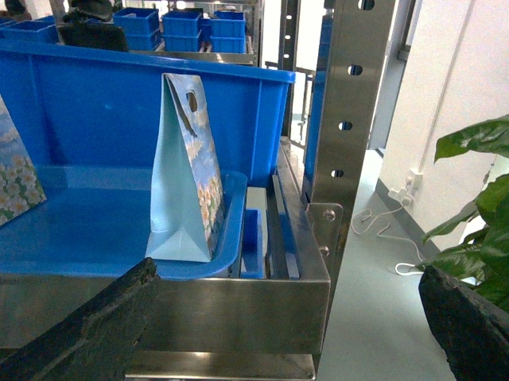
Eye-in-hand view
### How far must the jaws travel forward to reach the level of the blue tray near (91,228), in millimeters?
193 millimeters

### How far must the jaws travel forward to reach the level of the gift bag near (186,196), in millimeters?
155 millimeters

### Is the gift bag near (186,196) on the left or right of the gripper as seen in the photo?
left

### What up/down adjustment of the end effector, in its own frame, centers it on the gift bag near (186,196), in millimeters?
down: 64 millimeters

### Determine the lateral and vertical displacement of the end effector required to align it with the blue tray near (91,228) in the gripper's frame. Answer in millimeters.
left: 190 millimeters; down: 126 millimeters

